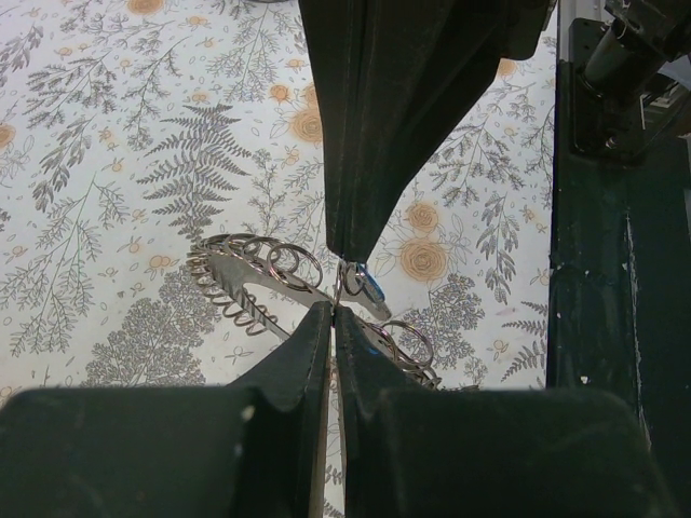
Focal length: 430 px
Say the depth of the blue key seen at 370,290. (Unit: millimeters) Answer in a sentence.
The camera is separated from the blue key seen at 370,290 by 153 millimeters.
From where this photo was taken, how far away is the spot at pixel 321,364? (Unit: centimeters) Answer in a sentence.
The spot at pixel 321,364 has a depth from the camera of 9.2 centimeters.
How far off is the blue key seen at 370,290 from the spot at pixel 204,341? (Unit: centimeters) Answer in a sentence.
The spot at pixel 204,341 and the blue key seen at 370,290 are 21.2 centimeters apart.
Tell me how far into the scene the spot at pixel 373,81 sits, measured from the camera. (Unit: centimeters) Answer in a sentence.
Looking through the camera, the spot at pixel 373,81 is about 9.9 centimeters away.
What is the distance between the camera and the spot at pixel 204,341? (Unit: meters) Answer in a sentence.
The spot at pixel 204,341 appears at a camera distance of 0.325 meters.
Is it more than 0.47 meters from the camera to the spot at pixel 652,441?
No
